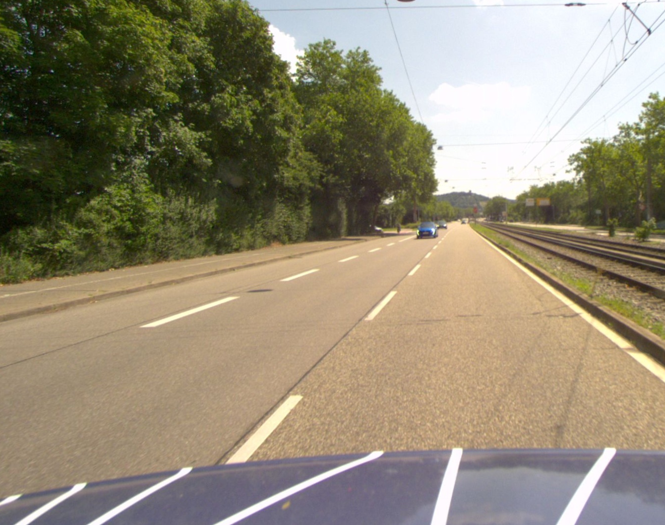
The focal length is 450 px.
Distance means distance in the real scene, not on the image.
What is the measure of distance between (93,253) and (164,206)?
3.99 m

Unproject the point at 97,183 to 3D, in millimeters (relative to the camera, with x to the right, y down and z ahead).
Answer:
(-7549, -2810, 18065)

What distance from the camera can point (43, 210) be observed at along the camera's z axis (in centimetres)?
1685

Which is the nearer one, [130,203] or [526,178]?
[130,203]

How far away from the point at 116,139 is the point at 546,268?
1447cm

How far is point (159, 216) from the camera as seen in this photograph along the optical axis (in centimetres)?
1951

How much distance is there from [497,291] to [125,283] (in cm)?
1077

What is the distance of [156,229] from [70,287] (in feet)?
19.2

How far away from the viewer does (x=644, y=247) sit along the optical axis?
1911 centimetres

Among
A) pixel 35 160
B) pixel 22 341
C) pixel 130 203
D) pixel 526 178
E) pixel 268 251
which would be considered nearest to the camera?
pixel 22 341

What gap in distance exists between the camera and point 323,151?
39194mm

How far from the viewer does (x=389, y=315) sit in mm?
8203

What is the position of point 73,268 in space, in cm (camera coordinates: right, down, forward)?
(-743, 9, 1663)

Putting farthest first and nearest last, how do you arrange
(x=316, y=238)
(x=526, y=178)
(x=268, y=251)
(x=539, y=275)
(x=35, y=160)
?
(x=526, y=178), (x=316, y=238), (x=268, y=251), (x=35, y=160), (x=539, y=275)

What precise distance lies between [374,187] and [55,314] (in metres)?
44.7

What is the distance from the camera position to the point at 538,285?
1012cm

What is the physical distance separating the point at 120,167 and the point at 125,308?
9.62 metres

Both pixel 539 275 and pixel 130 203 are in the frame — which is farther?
pixel 130 203

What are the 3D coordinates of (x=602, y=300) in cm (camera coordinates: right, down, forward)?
(488, 75, 730)

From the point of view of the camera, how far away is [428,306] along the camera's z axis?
8.74 m

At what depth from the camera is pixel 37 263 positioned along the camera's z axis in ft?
52.4

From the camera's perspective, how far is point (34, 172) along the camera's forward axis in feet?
52.2
